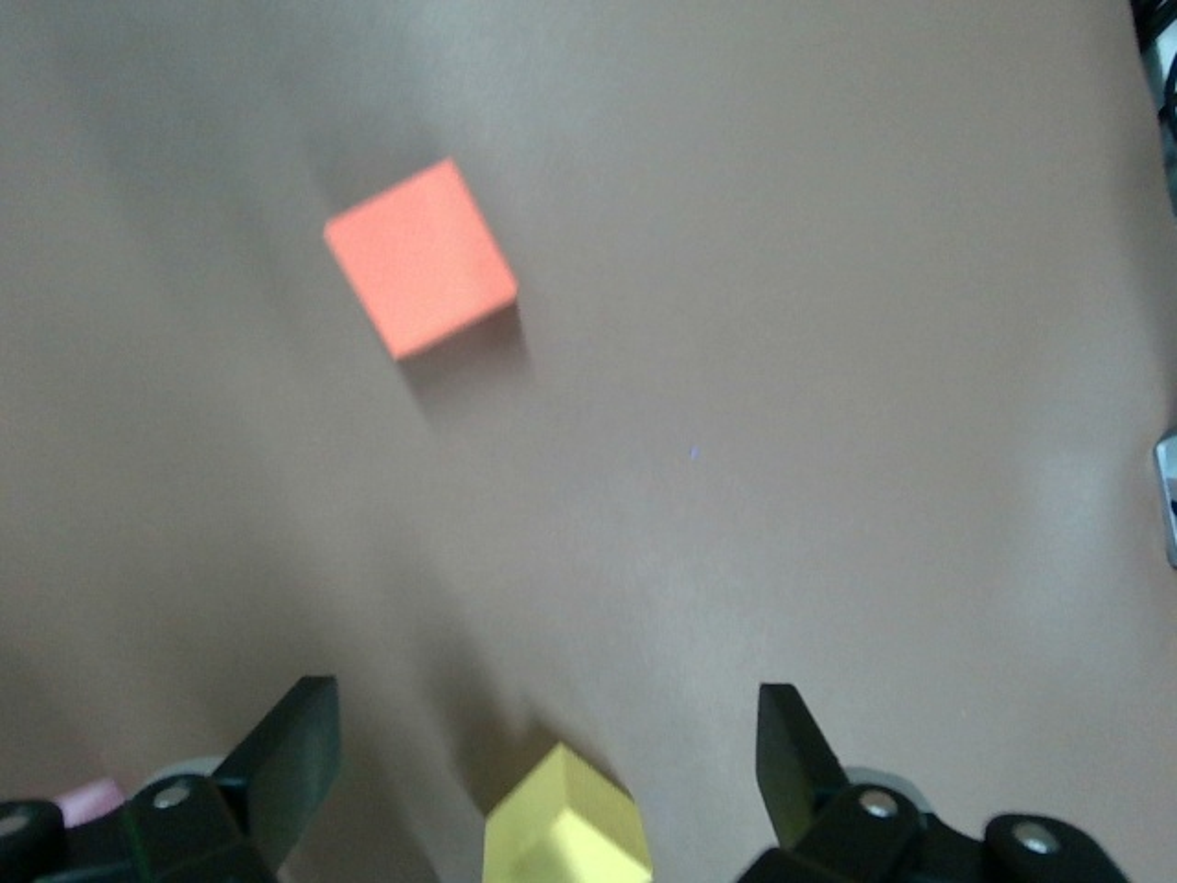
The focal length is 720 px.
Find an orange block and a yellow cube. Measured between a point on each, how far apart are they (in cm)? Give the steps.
Orange block: pixel (418, 256), depth: about 29.6 cm
Yellow cube: pixel (565, 826), depth: about 34.0 cm
Difference across the image: about 26.8 cm
Depth difference = 34.0 - 29.6 = 4.4 cm
Total distance = sqrt(difference across the image^2 + depth difference^2) = sqrt(26.8^2 + 4.4^2) = 27.2 cm
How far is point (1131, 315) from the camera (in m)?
0.396
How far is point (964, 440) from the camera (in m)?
0.397
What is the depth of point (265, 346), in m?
0.353
